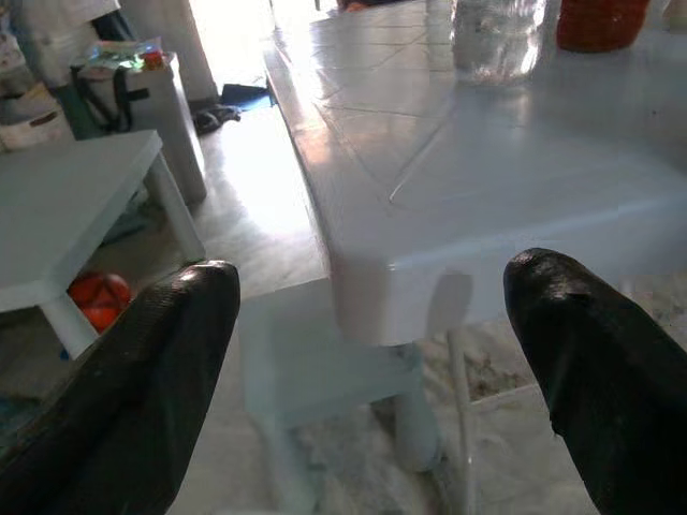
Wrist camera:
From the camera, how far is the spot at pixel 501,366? 96.5 centimeters.
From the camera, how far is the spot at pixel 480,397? 91.7 centimeters.
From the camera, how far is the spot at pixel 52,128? 129.8 centimeters.
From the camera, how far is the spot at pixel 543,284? 8.3 centimeters.
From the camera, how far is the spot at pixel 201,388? 7.8 centimeters.
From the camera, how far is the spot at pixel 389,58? 43.2 centimeters.
